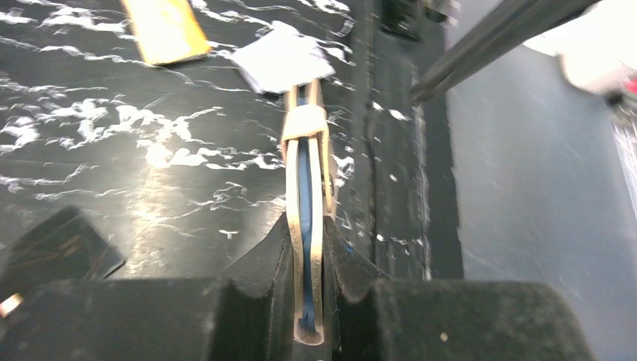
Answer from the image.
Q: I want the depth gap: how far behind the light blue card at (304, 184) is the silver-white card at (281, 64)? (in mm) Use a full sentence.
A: The additional distance from the camera to the silver-white card at (281, 64), beyond the light blue card at (304, 184), is 261 millimeters.
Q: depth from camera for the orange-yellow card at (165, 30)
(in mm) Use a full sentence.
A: From the look of it, the orange-yellow card at (165, 30) is 339 millimeters from the camera.
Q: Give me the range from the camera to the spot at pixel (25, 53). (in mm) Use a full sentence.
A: Relative to the camera, the spot at pixel (25, 53) sits at a depth of 296 millimeters.
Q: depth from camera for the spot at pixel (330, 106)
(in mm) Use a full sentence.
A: Seen from the camera, the spot at pixel (330, 106) lies at a depth of 399 millimeters.
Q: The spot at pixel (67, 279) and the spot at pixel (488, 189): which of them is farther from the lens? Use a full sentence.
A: Of the spot at pixel (67, 279) and the spot at pixel (488, 189), the more remote from the camera is the spot at pixel (488, 189).
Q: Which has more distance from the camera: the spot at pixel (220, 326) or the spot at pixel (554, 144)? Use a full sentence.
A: Comparing how far the spot at pixel (554, 144) and the spot at pixel (220, 326) are from the camera, the farther is the spot at pixel (554, 144).
